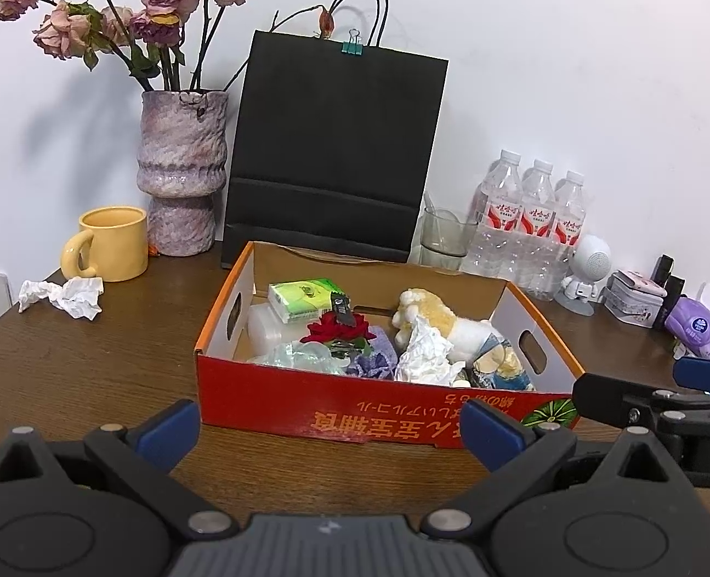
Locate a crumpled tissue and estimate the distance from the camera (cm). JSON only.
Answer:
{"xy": [64, 297], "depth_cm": 39.2}

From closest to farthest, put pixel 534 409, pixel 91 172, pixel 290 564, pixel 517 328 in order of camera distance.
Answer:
1. pixel 290 564
2. pixel 534 409
3. pixel 517 328
4. pixel 91 172

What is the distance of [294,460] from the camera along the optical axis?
0.936 feet

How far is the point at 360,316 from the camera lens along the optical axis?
339 millimetres

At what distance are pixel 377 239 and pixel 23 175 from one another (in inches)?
27.97

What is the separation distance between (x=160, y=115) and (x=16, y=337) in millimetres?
331

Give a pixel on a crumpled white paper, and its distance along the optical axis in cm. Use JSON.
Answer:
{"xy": [424, 357], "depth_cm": 36.8}

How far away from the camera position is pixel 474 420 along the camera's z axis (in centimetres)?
12.8

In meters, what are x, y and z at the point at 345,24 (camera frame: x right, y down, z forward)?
(-0.009, -0.401, 0.530)

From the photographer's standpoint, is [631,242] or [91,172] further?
[631,242]

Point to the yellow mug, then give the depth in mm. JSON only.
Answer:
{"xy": [111, 244], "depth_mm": 446}

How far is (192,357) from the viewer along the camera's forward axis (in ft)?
1.225

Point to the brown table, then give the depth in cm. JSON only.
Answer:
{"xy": [59, 373], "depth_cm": 30.4}

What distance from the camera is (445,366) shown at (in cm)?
37.1

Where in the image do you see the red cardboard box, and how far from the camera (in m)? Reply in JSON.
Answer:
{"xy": [377, 412], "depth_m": 0.293}

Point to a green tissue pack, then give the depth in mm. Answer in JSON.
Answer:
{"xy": [308, 299], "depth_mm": 379}

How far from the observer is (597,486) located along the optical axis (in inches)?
2.44

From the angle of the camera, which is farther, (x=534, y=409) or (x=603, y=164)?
(x=603, y=164)

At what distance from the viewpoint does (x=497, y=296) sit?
0.520 meters

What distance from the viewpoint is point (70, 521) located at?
47 mm

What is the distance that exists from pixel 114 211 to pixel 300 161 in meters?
0.274

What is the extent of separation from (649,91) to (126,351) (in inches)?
35.91

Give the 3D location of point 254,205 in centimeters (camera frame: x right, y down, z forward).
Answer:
(-13.4, -11.1, 53.1)
